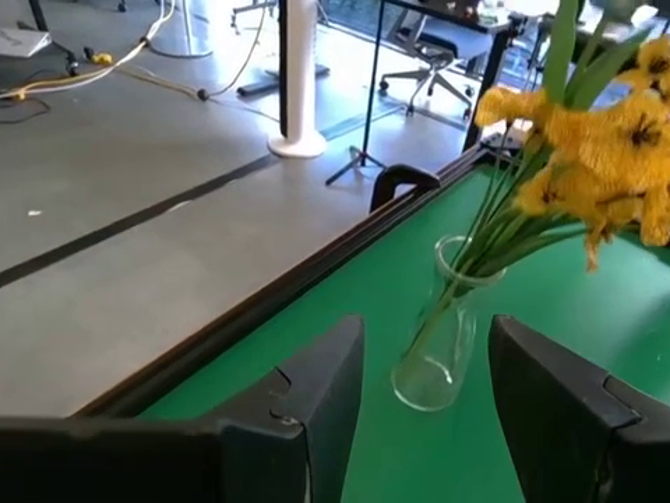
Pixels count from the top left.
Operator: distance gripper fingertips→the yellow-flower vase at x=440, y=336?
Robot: I estimate 9.0 in.
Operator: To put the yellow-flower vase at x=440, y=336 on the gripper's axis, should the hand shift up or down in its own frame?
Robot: It's down in the gripper's frame.
